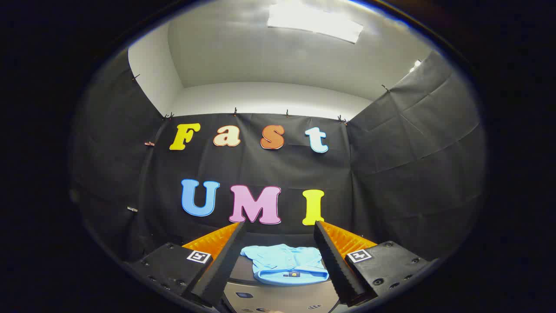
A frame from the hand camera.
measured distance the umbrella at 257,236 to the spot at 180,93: Umbrella not found
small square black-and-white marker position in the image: 199,256
